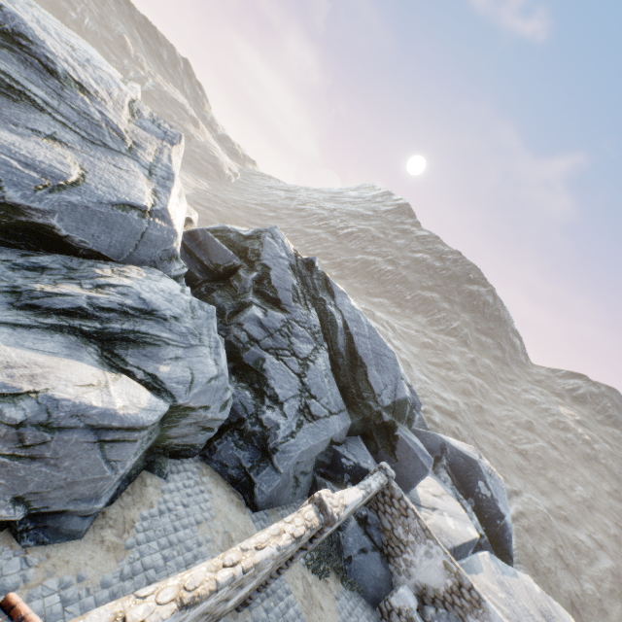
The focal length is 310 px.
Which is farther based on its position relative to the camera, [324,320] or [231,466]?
[324,320]

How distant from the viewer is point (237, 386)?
11.0m

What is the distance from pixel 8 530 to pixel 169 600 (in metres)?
4.07

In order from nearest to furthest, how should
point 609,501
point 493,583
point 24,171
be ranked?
point 24,171, point 493,583, point 609,501

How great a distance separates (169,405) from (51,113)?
967 centimetres

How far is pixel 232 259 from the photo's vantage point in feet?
49.2

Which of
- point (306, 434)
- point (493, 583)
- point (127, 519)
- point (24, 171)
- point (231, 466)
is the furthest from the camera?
point (493, 583)

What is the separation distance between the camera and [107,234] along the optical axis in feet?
29.8

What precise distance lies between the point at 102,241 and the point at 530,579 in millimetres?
23360

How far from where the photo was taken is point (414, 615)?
401 inches

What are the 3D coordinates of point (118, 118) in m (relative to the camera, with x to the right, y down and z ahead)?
(-7.30, -7.30, 11.77)

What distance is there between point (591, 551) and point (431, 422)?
80.8 feet

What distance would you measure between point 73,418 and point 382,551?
1150 cm

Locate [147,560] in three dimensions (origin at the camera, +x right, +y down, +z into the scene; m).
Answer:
(-3.47, 5.29, 6.60)

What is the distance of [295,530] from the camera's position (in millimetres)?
6031

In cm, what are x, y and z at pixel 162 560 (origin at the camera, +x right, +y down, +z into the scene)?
(-325, 547, 682)

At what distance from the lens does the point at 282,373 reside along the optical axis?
11.8 meters

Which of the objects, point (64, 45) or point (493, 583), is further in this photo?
point (493, 583)

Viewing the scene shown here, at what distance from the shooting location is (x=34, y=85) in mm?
9375

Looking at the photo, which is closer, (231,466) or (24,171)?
(24,171)

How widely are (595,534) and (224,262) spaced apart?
58761 millimetres

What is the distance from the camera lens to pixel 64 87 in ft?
33.4

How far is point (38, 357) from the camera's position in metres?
6.02
